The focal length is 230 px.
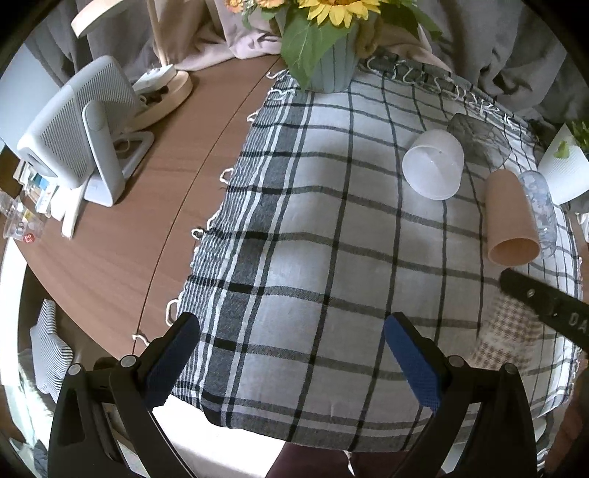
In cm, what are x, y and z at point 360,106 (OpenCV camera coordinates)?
(10.2, -21.4, 27.9)

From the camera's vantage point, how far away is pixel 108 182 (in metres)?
0.208

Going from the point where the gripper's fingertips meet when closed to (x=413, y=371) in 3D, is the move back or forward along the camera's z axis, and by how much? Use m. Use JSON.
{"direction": "back", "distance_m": 0.059}

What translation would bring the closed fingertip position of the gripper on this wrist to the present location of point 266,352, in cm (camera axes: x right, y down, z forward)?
(-2.2, 5.4, 5.0)

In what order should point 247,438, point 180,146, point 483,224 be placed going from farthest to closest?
point 180,146
point 483,224
point 247,438

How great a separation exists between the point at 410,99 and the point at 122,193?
0.491 m

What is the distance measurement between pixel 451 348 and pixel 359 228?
157mm

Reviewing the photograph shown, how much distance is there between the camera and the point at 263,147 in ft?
0.835

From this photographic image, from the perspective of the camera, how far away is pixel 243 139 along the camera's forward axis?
26.7 centimetres

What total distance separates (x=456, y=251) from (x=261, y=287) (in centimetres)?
21.0

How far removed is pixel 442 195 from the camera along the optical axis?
0.203 meters

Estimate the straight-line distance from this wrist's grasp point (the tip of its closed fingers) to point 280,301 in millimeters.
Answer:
66

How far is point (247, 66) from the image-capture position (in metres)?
0.354

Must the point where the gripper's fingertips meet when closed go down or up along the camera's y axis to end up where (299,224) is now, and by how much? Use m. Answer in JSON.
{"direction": "up", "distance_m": 0.060}

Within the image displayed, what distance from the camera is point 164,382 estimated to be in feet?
0.214

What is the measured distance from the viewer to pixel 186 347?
0.285ft

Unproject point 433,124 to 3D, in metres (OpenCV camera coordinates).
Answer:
(0.226, -0.201, 0.269)

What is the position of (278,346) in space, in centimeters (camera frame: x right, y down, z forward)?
(-1.2, 8.3, 18.2)

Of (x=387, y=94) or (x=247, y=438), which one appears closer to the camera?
(x=247, y=438)

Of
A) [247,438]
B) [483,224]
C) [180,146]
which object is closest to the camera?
[247,438]

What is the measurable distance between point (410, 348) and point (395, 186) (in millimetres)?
199

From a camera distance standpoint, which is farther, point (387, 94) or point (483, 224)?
point (387, 94)

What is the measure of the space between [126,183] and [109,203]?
44 millimetres

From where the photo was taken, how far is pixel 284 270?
8.05 inches

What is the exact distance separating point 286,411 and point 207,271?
0.150m

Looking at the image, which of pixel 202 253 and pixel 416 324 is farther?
pixel 202 253

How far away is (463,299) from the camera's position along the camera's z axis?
18.4 centimetres
